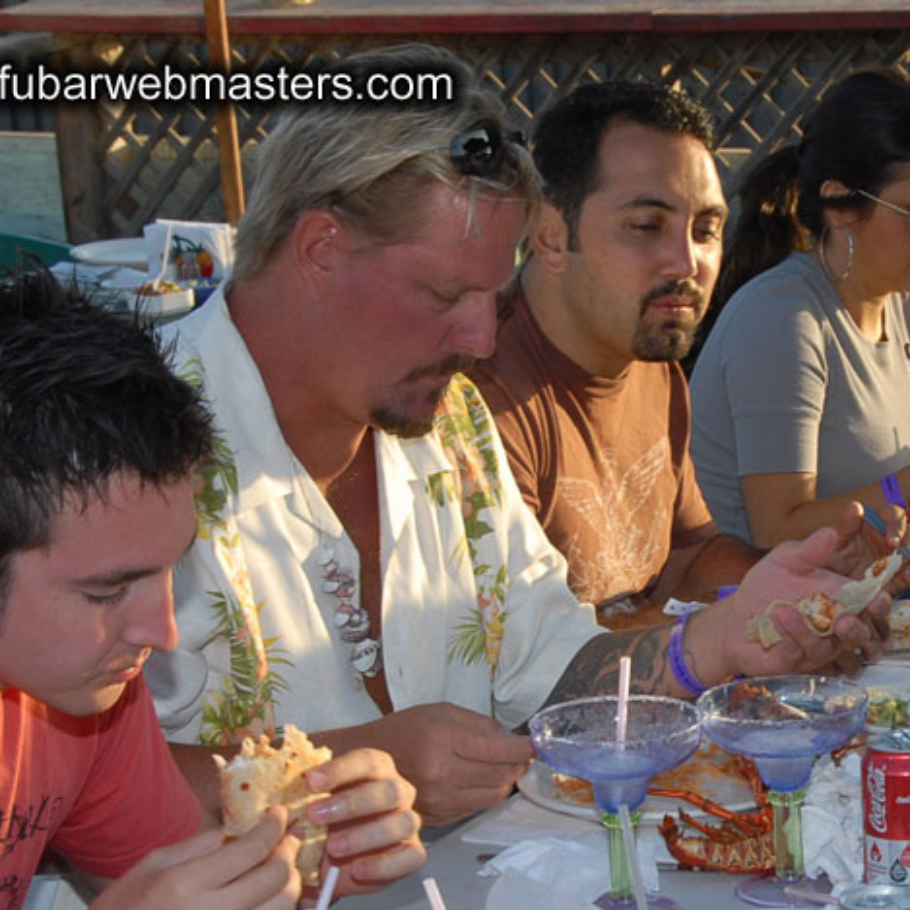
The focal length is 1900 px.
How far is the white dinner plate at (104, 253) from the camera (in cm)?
707.8
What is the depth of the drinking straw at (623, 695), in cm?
242.0
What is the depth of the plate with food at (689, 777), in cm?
277.1
